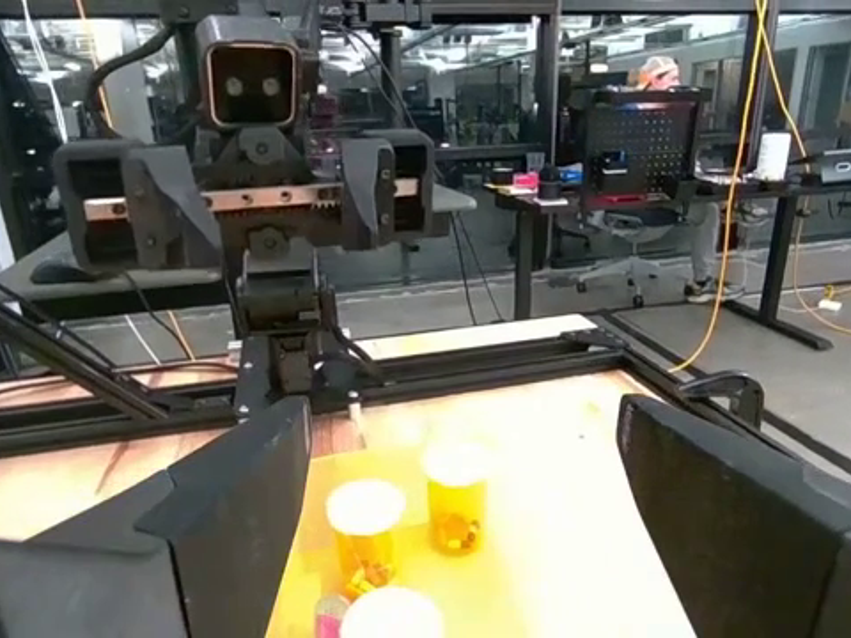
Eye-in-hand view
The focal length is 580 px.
Seen from the wrist camera, the white cap at (392, 612) is offset from the fingertips by 0.022 m left.
Moving straight along its axis, the tool tip reaches the level of the white cap at (392, 612) after 0.099 m.
